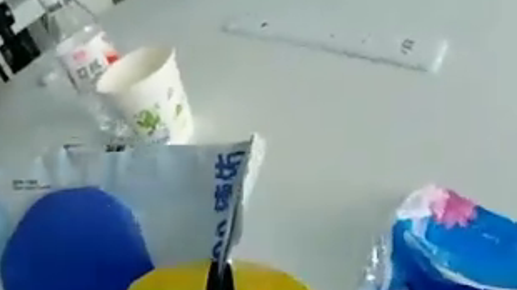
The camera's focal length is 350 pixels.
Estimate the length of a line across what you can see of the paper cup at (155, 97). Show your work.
True size ≈ 6.5 cm
Edge pixels: (114, 109), (184, 89)
Apparent size = sqrt((184 - 114)^2 + (109 - 89)^2) = 73 px
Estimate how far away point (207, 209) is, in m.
0.142
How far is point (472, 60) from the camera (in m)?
0.274
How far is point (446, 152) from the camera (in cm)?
21.6
